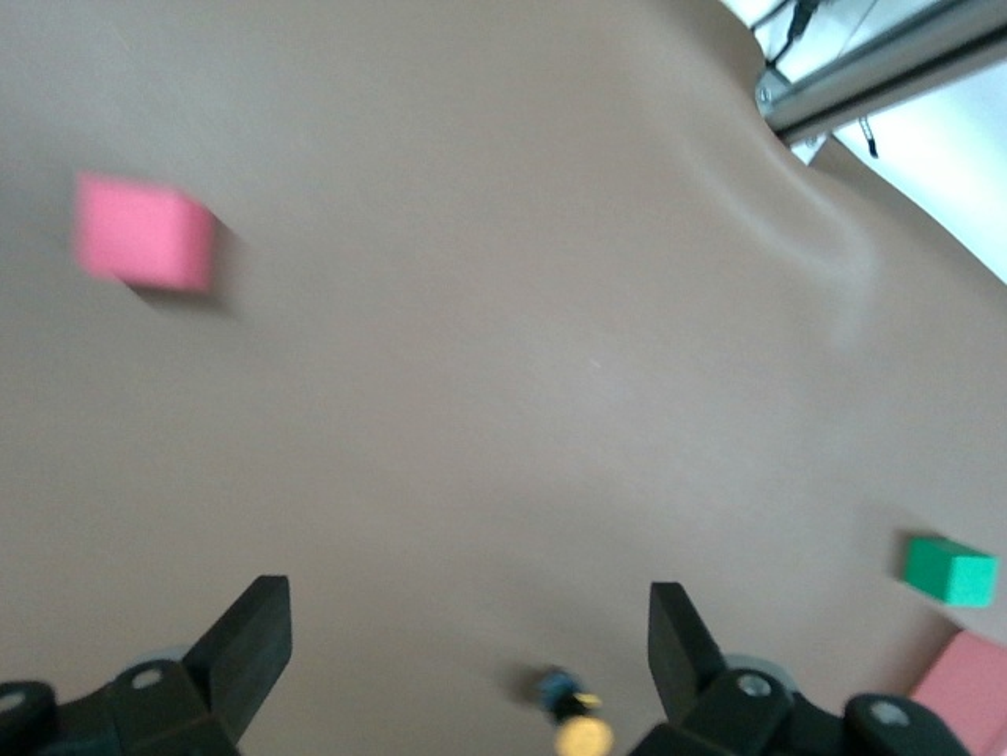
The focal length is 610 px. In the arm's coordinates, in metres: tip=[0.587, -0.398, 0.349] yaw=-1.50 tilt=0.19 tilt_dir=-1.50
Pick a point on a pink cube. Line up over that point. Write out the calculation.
Pink cube: at (145, 235)
Spot straight below the gripper: (415, 424)
Offset right in the image ≈ -0.176 m
Offset up in the image ≈ 0.144 m
Image right, in the arm's axes = (cos(yaw), sin(yaw)) = (cos(-1.50), sin(-1.50)) = (0.071, -0.997)
Image up, in the arm's axes = (-sin(yaw), cos(yaw)) = (0.997, 0.071)
Move = offset right × image right + offset up × image up = -0.176 × (0.071, -0.997) + 0.144 × (0.997, 0.071) = (0.131, 0.186) m
Goal = tip + move = (0.587, -0.398) + (0.131, 0.186) = (0.718, -0.212) m
Distance to move = √(0.131² + 0.186²) = 0.228 m
Lined up to begin with (within 0.02 m)? 0.228 ≥ 0.02, so no
